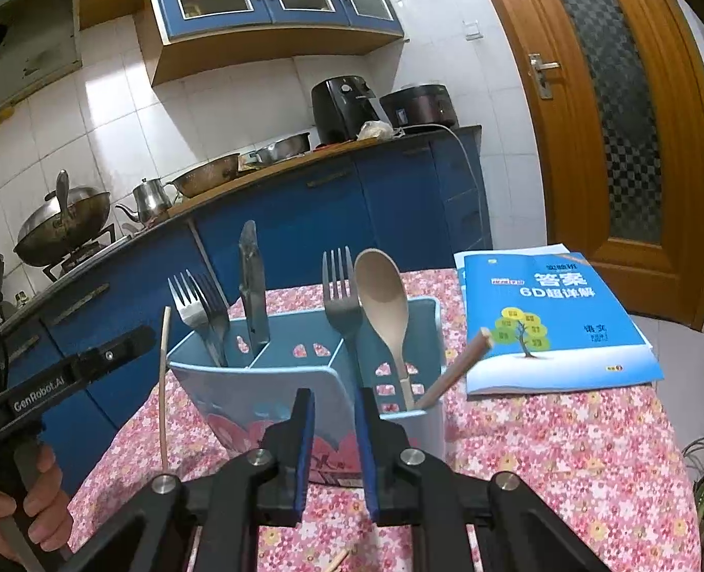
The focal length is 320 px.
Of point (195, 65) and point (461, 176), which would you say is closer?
point (195, 65)

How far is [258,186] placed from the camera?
671 mm

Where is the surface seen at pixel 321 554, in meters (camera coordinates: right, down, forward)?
(-0.016, 0.167, 0.143)

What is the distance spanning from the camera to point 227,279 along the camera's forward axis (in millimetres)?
659

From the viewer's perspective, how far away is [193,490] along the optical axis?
61mm

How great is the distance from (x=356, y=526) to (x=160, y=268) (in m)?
0.59

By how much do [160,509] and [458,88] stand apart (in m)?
1.60

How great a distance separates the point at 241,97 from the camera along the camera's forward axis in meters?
1.06

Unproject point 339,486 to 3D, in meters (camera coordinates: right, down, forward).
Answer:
(-0.007, 0.143, 0.194)

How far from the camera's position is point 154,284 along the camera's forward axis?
550mm

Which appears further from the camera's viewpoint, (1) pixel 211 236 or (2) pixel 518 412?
(1) pixel 211 236

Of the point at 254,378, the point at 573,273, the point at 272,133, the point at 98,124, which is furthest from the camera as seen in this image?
the point at 272,133

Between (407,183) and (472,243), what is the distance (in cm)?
50.0

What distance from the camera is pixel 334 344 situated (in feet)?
0.72

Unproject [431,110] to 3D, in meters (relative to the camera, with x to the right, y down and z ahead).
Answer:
(0.338, -0.738, 1.139)

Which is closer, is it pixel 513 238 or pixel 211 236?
pixel 211 236

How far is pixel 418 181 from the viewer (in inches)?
40.57

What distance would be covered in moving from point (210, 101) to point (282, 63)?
15.67 inches

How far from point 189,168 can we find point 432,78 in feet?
3.81

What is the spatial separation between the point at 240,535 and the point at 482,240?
1.51 m

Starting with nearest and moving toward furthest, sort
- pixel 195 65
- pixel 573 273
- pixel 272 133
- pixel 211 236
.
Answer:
pixel 573 273 < pixel 211 236 < pixel 195 65 < pixel 272 133

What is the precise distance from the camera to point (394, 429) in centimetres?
9.0

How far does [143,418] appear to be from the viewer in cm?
31.3
